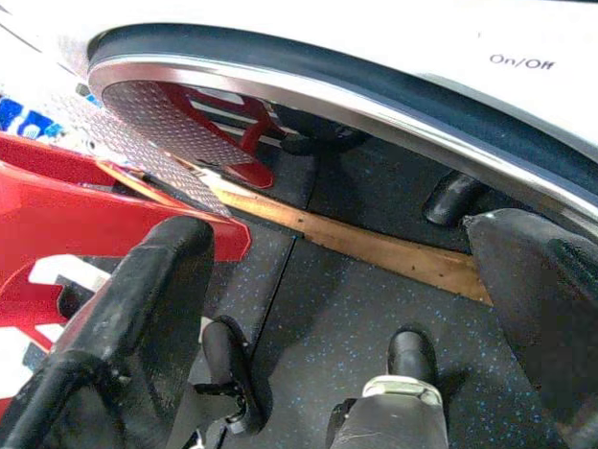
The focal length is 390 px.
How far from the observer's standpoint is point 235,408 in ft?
2.03

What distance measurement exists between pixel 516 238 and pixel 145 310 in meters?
0.07

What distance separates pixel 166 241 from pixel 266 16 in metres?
0.11

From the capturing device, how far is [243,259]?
0.72 m

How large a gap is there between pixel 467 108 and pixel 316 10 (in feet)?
0.23

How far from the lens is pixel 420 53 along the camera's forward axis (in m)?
0.13

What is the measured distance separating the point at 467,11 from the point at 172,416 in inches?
4.64

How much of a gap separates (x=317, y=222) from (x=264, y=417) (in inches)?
14.22

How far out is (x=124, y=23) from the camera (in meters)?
0.20

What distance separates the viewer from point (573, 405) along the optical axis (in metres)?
0.07

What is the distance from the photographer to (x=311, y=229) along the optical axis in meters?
0.75

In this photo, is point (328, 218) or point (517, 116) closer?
point (517, 116)

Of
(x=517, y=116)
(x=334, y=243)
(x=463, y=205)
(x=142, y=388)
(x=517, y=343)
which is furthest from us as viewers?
(x=334, y=243)

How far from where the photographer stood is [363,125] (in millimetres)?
165

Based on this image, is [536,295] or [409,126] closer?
[536,295]

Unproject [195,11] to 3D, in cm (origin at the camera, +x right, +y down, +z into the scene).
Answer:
(-4.5, -9.2, 16.4)

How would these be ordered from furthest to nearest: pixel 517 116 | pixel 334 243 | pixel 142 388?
pixel 334 243, pixel 517 116, pixel 142 388

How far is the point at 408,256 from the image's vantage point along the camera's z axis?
70.3 cm

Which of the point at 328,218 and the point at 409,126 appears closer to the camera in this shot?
the point at 409,126

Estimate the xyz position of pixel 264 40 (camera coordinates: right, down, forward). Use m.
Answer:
(-0.015, -0.081, 0.168)

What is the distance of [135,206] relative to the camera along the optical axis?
492 mm

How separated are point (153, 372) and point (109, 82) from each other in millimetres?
235

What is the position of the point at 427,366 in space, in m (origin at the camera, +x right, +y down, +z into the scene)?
(0.193, 0.212, 0.580)
